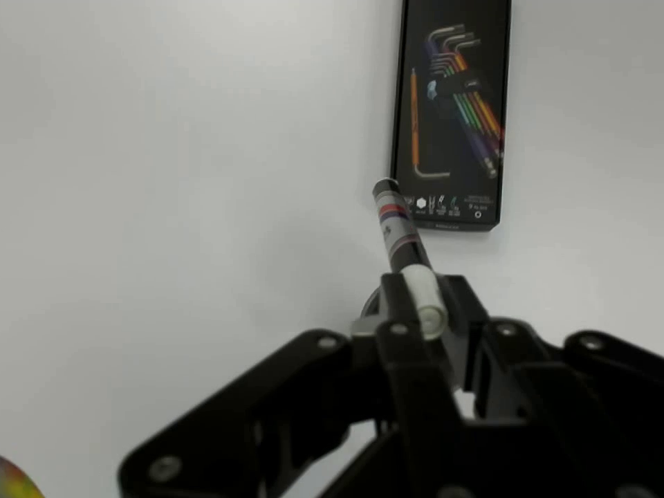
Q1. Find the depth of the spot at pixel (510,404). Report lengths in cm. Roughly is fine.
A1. 11 cm

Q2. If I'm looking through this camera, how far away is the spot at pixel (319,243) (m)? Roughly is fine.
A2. 0.48 m

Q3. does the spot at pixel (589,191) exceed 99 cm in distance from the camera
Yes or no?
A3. No

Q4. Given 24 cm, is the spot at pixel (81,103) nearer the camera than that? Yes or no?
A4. No

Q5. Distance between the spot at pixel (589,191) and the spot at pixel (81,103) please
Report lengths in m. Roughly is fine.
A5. 0.50 m

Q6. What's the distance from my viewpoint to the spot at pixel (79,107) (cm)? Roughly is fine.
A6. 51 cm

